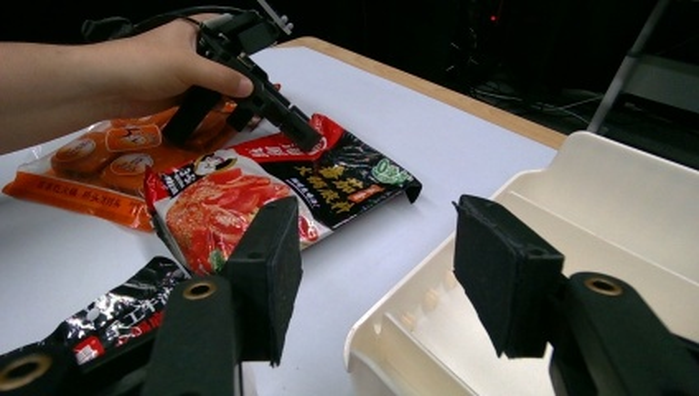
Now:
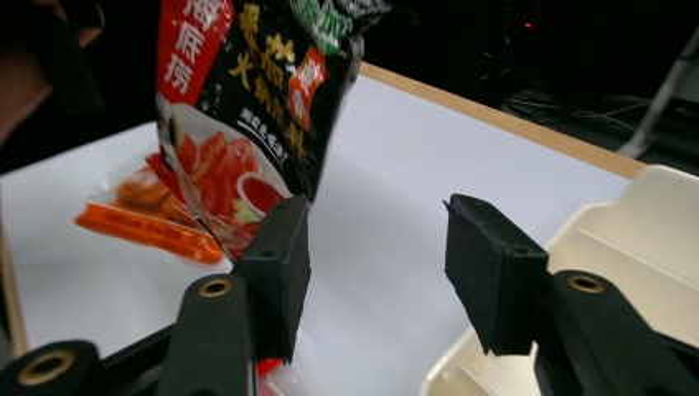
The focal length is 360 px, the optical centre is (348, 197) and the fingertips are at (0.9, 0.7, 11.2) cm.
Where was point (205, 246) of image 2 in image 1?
[145, 213]
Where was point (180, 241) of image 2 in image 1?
[119, 209]
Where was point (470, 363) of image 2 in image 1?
[402, 316]
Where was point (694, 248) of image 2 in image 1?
[613, 210]
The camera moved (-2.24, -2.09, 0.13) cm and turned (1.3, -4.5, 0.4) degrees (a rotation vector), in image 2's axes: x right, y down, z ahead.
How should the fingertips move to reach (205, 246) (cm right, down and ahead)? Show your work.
Match in image 1: (145, 213)
Lens distortion: small
With the camera's turn undone = (145, 213) rotated by (-1.3, 4.5, -0.4) degrees = (181, 222)
Disparity in x = 181 - 205 = -24 px
Pixels from centre = 181 - 348 = -167 px
Depth = (focal length × move right - pixels from centre × move ahead) / disparity = (360 × (-2.24) - (-167) × 0.13) / (-24) = (-806.4 - (-21.71)) / (-24) = -784.69 / (-24) = 32.7 cm
Right of the camera = (x - centre x) × depth / focal length = (205 - 348) × 32.7 / 360 = -13.0 cm
Down from the camera = (y - centre y) × depth / focal length = (246 - 197) × 32.7 / 360 = 4.5 cm
Offset = (right, down, depth) - fingertips = (-13.0, 4.5, 32.7) - (0.9, 0.7, 11.2) = (-13.9, 3.8, 21.5) cm
If I closed now, would that point be between the fingertips? no
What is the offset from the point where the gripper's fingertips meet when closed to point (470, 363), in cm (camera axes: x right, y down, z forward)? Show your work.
Match in image 1: (402, 316)
Lens distortion: small
With the camera's turn undone = (402, 316) rotated by (-1.3, 4.5, -0.4) degrees = (433, 327)
Disparity in x = 433 - 470 = -37 px
Pixels from centre = 433 - 348 = 85 px
Depth = (focal length × move right - pixels from centre × move ahead) / disparity = (360 × (-2.24) - 85 × 0.13) / (-37) = (-806.4 - 11.05) / (-37) = -817.45 / (-37) = 22.1 cm
Right of the camera ≈ 7.6 cm
Down from the camera ≈ 10.3 cm
Offset = (right, down, depth) - fingertips = (7.6, 10.3, 22.1) - (0.9, 0.7, 11.2) = (6.7, 9.6, 10.9) cm
If I closed now, would that point be between the fingertips? no
